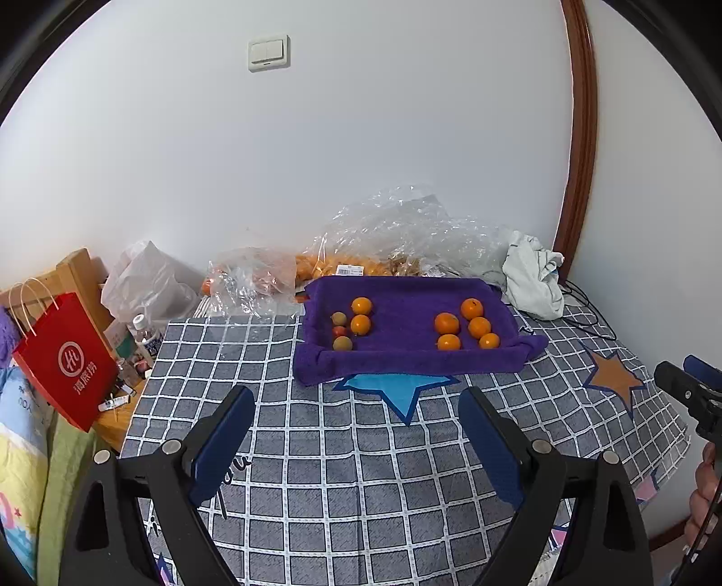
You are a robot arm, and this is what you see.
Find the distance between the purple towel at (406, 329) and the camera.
about 0.460 m
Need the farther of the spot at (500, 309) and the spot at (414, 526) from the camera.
the spot at (500, 309)
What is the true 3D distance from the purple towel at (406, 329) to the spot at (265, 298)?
about 0.260 m
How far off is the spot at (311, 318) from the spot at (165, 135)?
about 0.573 m
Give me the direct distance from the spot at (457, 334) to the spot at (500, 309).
about 0.099 m
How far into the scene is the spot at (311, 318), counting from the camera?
about 0.431 m
